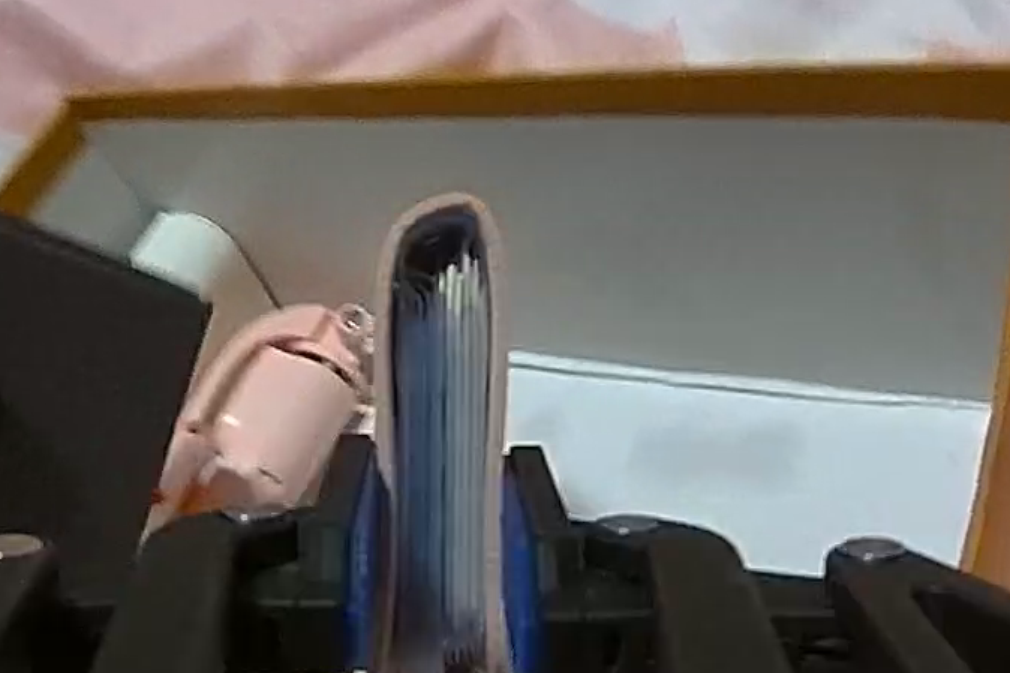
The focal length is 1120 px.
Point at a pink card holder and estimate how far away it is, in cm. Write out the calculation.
Position in the image: (442, 454)
Opposite edges: (376, 452), (499, 457)
Size in the image = √((499 - 376)² + (457 - 452)²) = 123 px
True size ≈ 1.4 cm
Distance = focal length × true size / size in the image = 1120 × 1.4 / 123 = 12.7 cm
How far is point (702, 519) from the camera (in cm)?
28.1
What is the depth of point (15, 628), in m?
0.07
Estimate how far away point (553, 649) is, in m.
0.09
